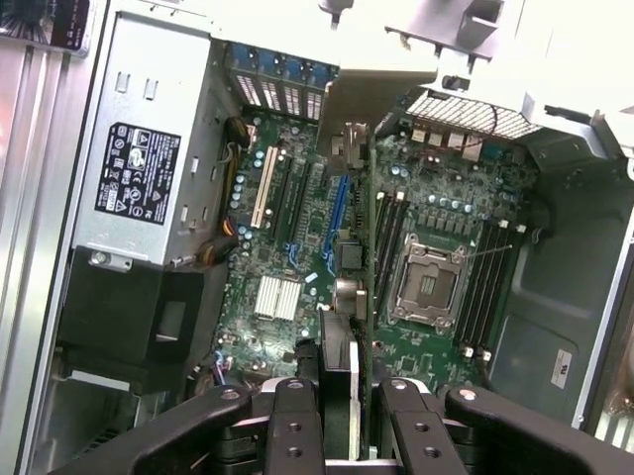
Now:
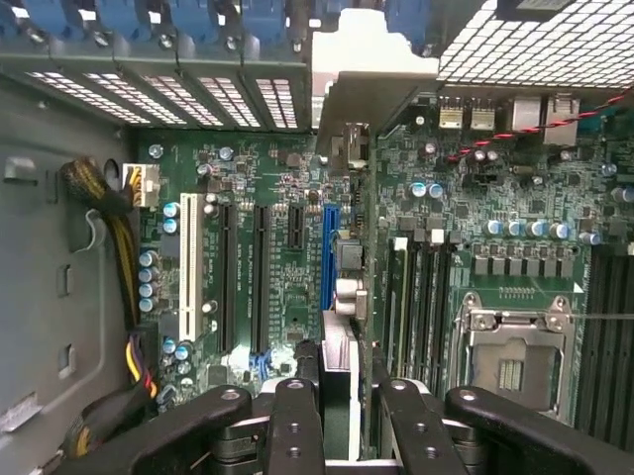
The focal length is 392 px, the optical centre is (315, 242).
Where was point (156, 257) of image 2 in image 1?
[244, 179]
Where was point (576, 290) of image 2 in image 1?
[471, 244]
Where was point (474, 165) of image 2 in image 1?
[427, 163]
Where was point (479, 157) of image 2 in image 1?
[430, 159]
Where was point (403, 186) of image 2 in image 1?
[387, 168]
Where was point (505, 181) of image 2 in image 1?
[443, 176]
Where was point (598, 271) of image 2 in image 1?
[485, 235]
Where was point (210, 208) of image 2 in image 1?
[281, 157]
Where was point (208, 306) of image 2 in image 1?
[270, 210]
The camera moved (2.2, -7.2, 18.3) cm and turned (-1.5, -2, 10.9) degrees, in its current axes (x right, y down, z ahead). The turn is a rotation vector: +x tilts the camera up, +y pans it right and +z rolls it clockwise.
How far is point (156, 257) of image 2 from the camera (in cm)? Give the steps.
Same point in image 1: (244, 179)
Lens distortion: small
With the camera's turn undone = (244, 179) rotated by (1.5, 2, -10.9) degrees = (246, 182)
Disparity in x = 246 - 156 = 90 px
Pixels from centre = 246 - 315 = -69 px
Depth = (focal length · move right - pixels from centre · move ahead) / disparity = (392 · 2.2 - (-69) · 18.3) / 90 = (862.4 - (-1262.7)) / 90 = 2125.1 / 90 = 23.6 cm
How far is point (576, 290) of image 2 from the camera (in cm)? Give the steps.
Same point in image 1: (471, 244)
Lens distortion: small
With the camera's turn undone = (471, 244) rotated by (1.5, 2, -10.9) degrees = (484, 202)
Disparity in x = 484 - 576 = -92 px
Pixels from centre = 484 - 315 = 169 px
Depth = (focal length · move right - pixels from centre · move ahead) / disparity = (392 · 2.2 - 169 · 18.3) / (-92) = (862.4 - 3092.7) / (-92) = -2230.3 / (-92) = 24.2 cm
